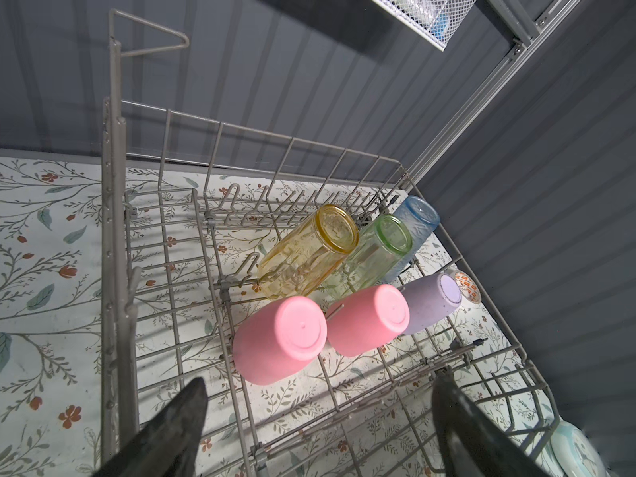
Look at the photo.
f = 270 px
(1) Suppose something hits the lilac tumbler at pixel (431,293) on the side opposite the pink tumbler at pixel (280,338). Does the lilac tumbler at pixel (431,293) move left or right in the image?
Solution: left
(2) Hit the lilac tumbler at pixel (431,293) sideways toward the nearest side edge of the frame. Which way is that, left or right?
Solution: right
